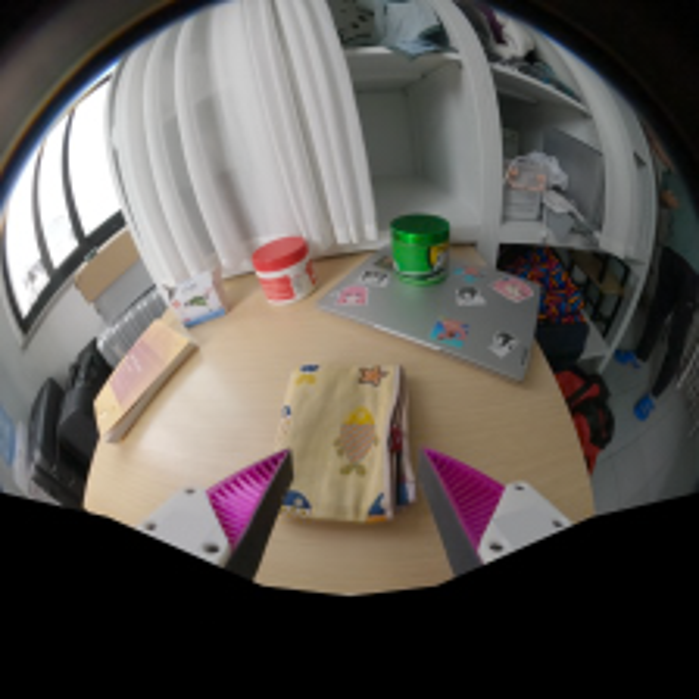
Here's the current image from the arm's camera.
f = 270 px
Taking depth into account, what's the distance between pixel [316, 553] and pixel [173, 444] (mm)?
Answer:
237 millimeters
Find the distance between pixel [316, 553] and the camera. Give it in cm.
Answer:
19.2 centimeters
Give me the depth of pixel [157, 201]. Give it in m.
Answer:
0.361 meters
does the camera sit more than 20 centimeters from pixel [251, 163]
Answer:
yes
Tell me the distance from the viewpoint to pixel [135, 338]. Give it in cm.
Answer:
71.5 centimeters
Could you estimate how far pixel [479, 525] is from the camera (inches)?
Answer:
2.8 inches
